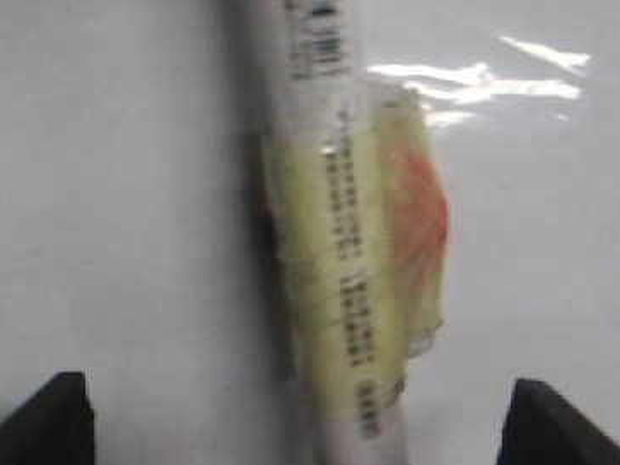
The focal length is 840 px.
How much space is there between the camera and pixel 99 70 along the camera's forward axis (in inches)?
5.58

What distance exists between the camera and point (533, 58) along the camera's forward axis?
0.147m

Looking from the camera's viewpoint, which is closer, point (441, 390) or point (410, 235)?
point (410, 235)

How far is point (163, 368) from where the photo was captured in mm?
155

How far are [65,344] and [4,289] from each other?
15 millimetres

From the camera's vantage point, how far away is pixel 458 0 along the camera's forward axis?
143 mm

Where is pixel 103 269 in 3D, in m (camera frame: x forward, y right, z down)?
(0.150, -0.037, 0.006)

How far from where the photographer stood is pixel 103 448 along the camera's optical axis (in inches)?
6.22

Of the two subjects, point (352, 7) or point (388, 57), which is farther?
point (388, 57)

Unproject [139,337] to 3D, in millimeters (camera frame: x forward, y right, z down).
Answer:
(153, -31, 19)

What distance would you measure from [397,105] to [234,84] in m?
0.028

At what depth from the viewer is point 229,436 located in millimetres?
160

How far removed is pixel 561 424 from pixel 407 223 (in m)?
0.045

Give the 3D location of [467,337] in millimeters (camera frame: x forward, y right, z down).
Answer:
(159, 29, 20)

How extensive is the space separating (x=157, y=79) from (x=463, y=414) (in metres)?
0.084

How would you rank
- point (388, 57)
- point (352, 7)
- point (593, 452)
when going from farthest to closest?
point (388, 57) → point (352, 7) → point (593, 452)

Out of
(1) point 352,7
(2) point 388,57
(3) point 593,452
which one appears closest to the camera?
(3) point 593,452

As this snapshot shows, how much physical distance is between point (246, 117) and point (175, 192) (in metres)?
0.018

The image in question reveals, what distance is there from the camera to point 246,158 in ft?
0.484

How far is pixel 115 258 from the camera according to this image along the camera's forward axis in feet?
0.491

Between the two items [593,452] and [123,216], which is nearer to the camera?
[593,452]

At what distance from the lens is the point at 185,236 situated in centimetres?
15.0
